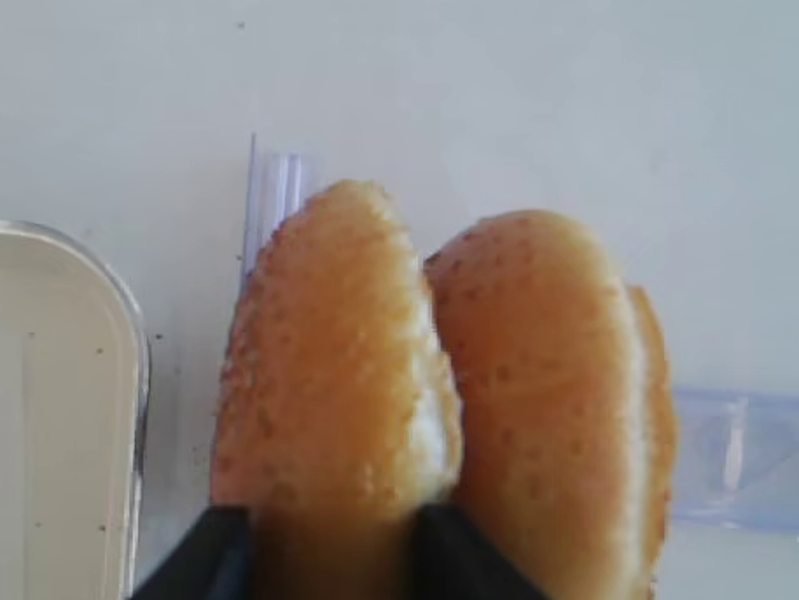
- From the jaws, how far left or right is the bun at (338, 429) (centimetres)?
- right by 0.1 centimeters
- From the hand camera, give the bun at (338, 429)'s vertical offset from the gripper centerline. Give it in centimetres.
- up by 2.4 centimeters
